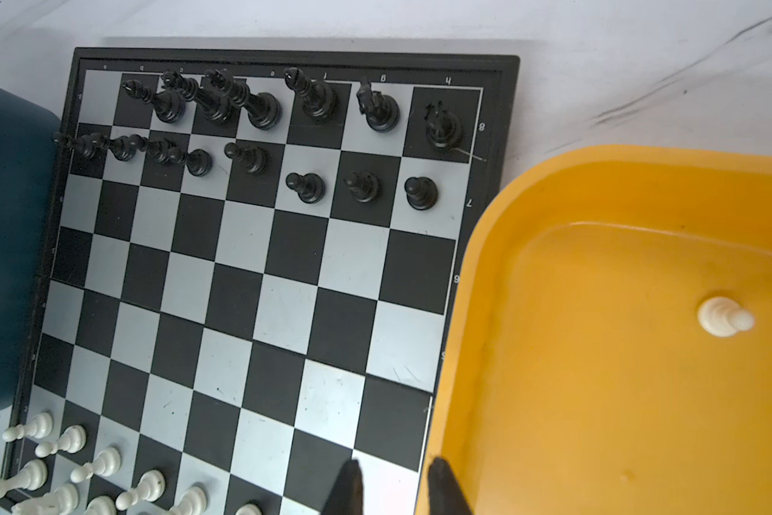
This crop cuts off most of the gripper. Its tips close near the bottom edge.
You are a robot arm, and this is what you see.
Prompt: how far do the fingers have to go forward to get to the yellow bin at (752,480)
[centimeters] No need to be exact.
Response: ~5 centimeters.

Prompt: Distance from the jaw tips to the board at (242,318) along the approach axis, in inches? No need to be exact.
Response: ~5 inches.

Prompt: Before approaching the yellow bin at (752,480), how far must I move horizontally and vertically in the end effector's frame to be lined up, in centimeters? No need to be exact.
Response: Right by 15 centimeters, down by 7 centimeters.

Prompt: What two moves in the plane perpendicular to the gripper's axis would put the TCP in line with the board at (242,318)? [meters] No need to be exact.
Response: Left by 0.08 meters, down by 0.05 meters.

